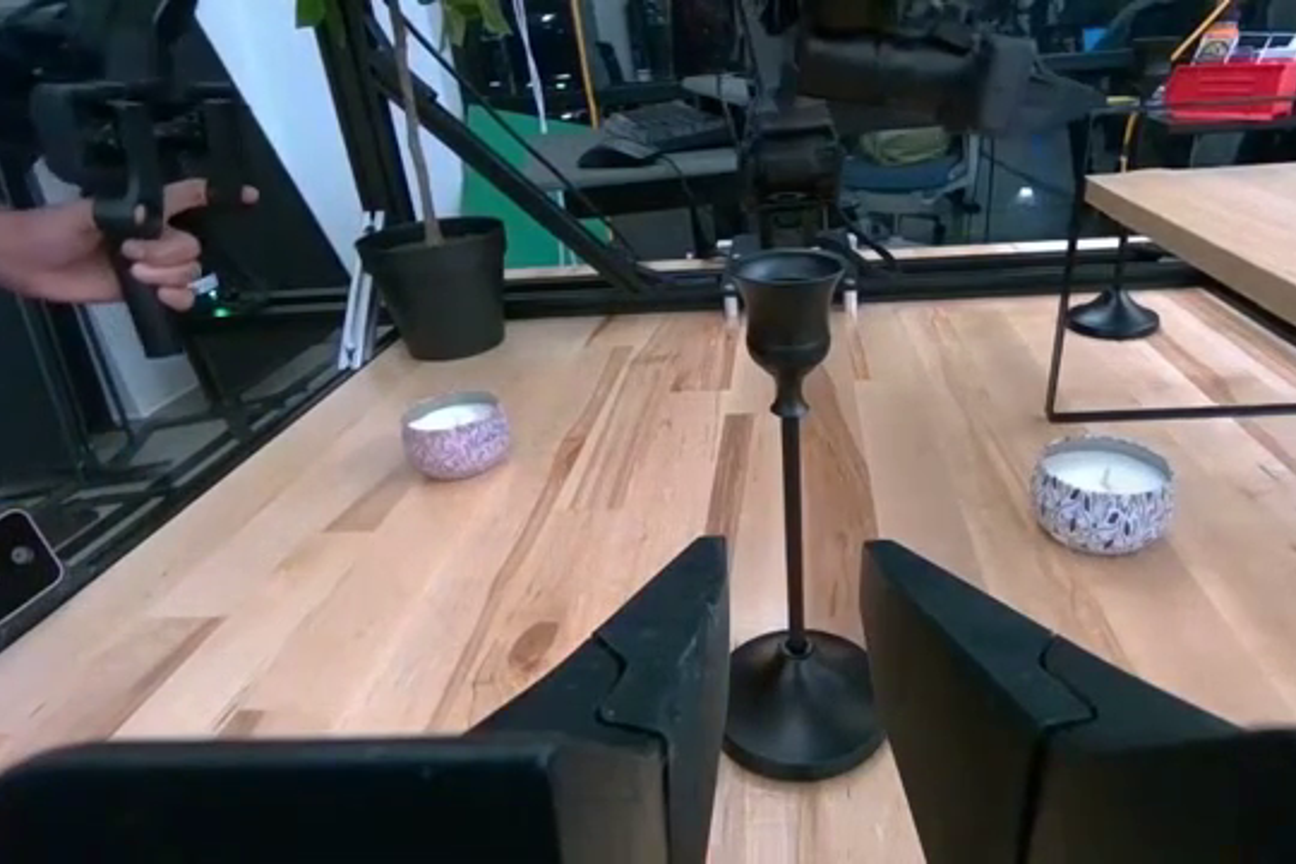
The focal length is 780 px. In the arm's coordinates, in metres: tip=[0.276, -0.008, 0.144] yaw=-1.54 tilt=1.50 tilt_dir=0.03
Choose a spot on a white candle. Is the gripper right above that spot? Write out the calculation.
White candle: pixel (1100, 469)
Spot straight below the gripper: below the image
Gap right in the image ≈ 0.157 m
Gap up in the image ≈ 0.241 m
Image right, in the arm's axes = (cos(yaw), sin(yaw)) = (cos(-1.54), sin(-1.54)) = (0.031, -1.000)
Image up, in the arm's axes = (-sin(yaw), cos(yaw)) = (1.000, 0.031)
Move = gap right · image right + gap up · image up = 0.157 · (0.031, -1.000) + 0.241 · (1.000, 0.031) = (0.246, -0.150) m
New position = tip + move = (0.276, -0.008) + (0.246, -0.150) = (0.522, -0.158) m
Distance to move = √(0.246² + (-0.150)²) = 0.288 m
Lined up (within 0.02 m)? 0.288 ≥ 0.02, so no
